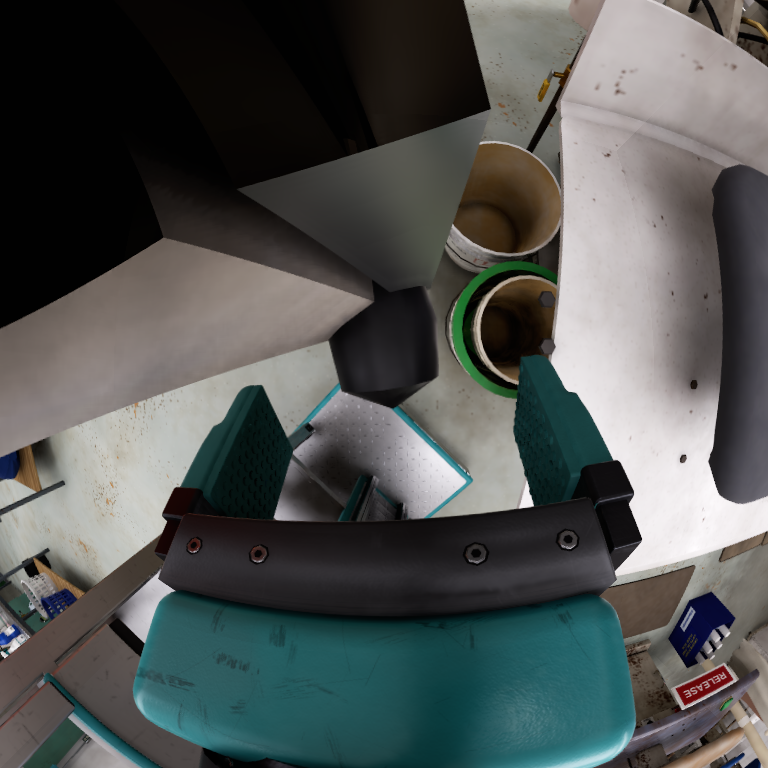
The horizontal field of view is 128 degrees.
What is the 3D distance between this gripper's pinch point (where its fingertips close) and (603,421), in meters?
0.413

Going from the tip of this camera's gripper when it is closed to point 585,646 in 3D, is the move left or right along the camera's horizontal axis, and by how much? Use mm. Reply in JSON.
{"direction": "right", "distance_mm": 28}

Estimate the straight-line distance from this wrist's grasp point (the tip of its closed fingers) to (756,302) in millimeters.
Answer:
350

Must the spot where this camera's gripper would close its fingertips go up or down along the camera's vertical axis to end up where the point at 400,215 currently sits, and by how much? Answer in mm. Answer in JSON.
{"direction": "up", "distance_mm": 25}

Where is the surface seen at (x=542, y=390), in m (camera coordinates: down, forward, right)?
(0.002, 0.097, 0.048)

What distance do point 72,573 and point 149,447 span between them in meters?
2.157

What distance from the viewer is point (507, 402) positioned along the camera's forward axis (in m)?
1.189

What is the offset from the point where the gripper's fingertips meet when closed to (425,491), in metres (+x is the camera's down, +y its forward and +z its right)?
(0.356, 0.996, 0.138)

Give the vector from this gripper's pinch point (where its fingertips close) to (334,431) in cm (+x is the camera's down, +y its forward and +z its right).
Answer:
(14.9, 100.4, -16.9)

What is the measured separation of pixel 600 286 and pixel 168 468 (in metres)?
1.789

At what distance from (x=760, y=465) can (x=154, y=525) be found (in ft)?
7.335

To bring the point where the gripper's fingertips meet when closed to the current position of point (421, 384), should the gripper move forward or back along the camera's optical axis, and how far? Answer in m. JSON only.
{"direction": "back", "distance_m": 0.019}

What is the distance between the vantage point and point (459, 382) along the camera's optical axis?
1200 millimetres

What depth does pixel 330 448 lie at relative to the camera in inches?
45.13

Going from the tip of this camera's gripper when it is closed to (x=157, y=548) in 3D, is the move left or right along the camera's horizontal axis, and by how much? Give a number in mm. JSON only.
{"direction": "left", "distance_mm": 65}

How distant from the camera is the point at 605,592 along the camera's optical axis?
124.0 cm

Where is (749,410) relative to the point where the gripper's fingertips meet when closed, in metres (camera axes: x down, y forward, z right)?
(0.015, 0.059, 0.338)

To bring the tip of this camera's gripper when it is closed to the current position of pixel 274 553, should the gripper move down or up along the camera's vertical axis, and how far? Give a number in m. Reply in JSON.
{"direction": "down", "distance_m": 0.025}

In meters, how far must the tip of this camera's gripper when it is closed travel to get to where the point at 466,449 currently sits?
1.165

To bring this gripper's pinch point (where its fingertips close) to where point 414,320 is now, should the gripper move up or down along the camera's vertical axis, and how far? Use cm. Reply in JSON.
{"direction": "up", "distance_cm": 3.0}
